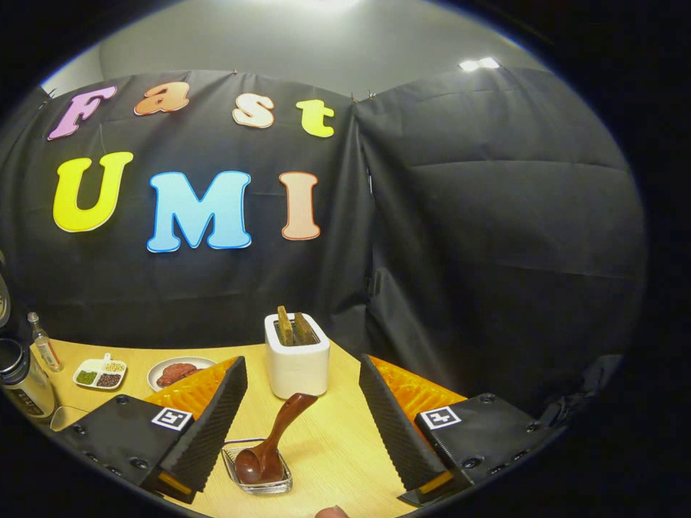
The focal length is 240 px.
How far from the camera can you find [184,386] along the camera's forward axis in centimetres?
7.7

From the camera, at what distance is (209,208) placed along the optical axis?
2.146 feet

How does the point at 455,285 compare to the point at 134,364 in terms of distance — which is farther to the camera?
the point at 455,285

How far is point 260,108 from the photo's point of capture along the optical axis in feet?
2.464

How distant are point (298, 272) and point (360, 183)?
525 millimetres

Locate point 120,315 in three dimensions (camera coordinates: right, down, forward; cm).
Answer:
(-71.4, 21.1, 45.2)

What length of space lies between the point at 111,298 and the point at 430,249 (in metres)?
1.115

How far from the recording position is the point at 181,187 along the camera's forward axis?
58.5 cm

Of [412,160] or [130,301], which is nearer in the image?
[130,301]

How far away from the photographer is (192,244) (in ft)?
2.045

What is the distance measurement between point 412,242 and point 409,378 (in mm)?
788

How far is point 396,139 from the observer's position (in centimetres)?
87.8

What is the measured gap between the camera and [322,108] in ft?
3.109

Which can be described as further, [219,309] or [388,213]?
[388,213]

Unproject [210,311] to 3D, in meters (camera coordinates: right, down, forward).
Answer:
(-0.449, 0.206, 0.663)

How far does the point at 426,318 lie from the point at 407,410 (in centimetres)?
77.8

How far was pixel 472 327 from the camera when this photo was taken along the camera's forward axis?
25.52 inches

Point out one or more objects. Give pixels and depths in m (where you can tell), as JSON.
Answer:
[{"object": "small clear holder", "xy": [268, 488]}, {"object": "worktop", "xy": [337, 446]}, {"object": "rice cooker", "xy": [17, 374]}, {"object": "plate", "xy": [154, 374], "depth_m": 0.332}, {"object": "wooden spoon", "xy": [273, 446]}, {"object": "white toaster", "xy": [296, 363], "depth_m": 0.372}]
